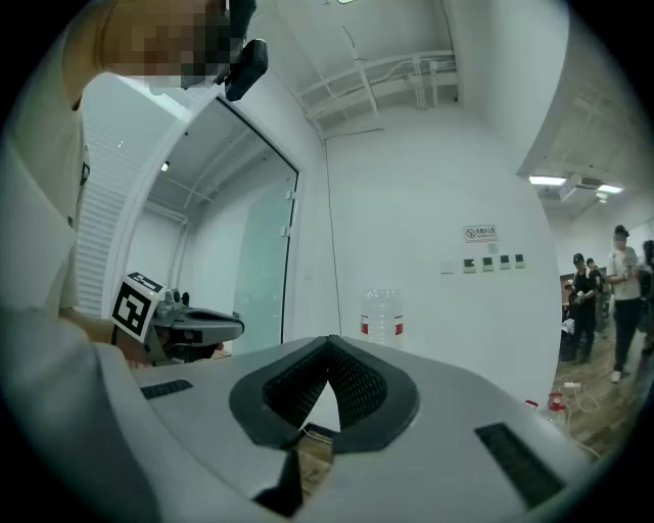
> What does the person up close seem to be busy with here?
Operating a hand-held gripper
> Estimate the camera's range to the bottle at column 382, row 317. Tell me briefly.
Maybe 768 millimeters.
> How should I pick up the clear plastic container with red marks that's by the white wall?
Grip it gently around its sides so the thin plastic doesn't get crushed.
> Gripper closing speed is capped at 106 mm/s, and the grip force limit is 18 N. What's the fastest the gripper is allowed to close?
The gripper may close at up to 106 mm/s.
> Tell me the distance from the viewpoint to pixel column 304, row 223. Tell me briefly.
Looks like 1223 millimeters.
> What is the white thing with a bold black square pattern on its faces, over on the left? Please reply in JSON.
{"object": "cube with printed fiducial markers"}
